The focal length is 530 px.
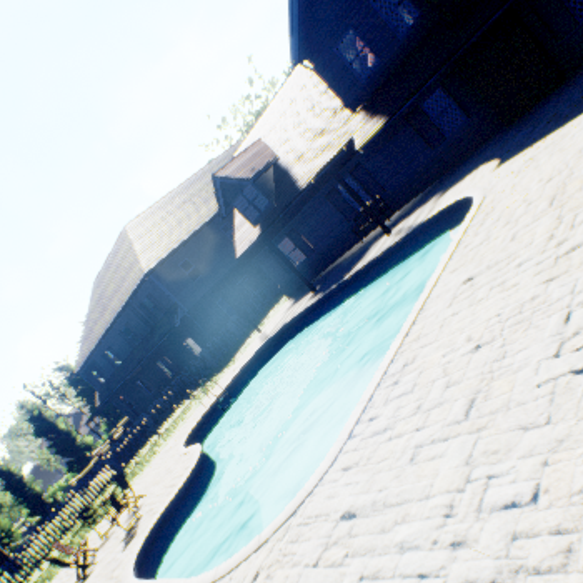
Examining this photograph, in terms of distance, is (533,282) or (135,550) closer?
(533,282)

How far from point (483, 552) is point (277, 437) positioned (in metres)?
16.4

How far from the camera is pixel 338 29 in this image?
1996 centimetres

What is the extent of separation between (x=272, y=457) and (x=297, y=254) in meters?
11.8

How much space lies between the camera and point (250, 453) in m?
20.7

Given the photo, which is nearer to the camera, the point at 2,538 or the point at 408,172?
the point at 408,172

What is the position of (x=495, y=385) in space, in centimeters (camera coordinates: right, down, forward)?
(228, 108, 594)

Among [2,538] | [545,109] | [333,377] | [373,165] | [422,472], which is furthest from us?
[2,538]

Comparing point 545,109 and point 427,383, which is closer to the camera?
point 427,383

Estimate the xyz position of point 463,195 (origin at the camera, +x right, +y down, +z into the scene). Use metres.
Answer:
(4.68, -2.52, 15.04)

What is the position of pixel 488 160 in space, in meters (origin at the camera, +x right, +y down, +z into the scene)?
(5.81, -3.76, 16.45)

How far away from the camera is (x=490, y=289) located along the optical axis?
8.33 m

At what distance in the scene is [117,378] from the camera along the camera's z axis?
43.5 metres

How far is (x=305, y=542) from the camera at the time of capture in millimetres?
6286

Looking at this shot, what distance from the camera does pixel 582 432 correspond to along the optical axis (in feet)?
14.2

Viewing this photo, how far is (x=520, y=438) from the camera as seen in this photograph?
4.84 meters

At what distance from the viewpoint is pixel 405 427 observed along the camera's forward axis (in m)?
6.75

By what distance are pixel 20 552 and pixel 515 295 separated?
2261 centimetres

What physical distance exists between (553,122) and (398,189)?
858cm

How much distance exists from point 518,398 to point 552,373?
40cm

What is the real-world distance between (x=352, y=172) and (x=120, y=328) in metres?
24.3

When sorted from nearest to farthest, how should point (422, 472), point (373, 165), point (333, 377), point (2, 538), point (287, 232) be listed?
point (422, 472) → point (333, 377) → point (373, 165) → point (287, 232) → point (2, 538)

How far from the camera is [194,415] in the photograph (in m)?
22.2
